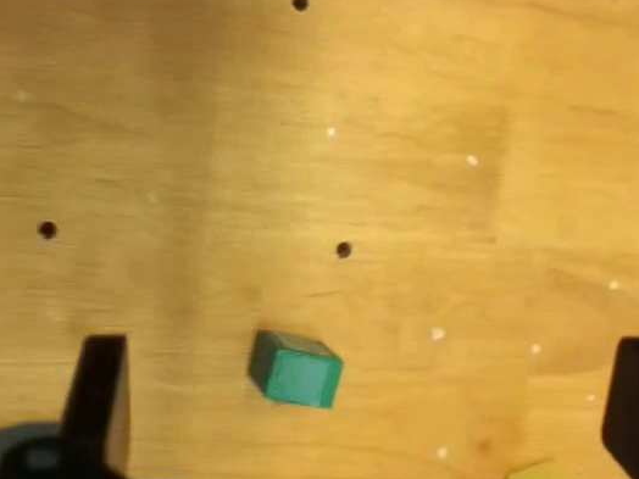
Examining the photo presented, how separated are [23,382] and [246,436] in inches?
5.01

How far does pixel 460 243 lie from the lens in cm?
51.8

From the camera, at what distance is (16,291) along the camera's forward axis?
1.492 feet

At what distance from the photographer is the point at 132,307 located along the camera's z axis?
1.548ft

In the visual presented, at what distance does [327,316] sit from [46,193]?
0.167 metres

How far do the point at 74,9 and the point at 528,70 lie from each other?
0.248m

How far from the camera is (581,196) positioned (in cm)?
53.4

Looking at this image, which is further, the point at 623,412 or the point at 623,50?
the point at 623,50

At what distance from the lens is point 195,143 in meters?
0.473

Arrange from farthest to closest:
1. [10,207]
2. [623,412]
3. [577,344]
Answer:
[577,344] > [10,207] > [623,412]

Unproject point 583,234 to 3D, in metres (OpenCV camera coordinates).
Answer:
(0.150, -0.002, 0.538)

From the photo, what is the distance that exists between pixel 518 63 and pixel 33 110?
26.4 centimetres

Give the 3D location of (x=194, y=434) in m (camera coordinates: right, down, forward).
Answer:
(-0.070, 0.109, 0.488)

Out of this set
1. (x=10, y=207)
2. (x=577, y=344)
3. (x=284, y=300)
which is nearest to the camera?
(x=10, y=207)

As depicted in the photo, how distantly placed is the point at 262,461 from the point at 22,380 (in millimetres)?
142

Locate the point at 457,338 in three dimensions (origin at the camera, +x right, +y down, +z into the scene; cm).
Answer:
(7.8, 5.7, 52.3)

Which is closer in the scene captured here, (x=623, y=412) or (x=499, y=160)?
(x=623, y=412)

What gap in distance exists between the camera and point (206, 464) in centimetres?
49.1

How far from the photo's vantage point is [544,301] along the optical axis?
1.757ft

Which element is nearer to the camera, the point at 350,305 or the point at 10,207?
the point at 10,207

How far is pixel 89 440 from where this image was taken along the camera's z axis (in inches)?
4.63

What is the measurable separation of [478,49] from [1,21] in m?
0.253

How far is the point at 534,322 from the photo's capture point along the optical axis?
1.756 ft
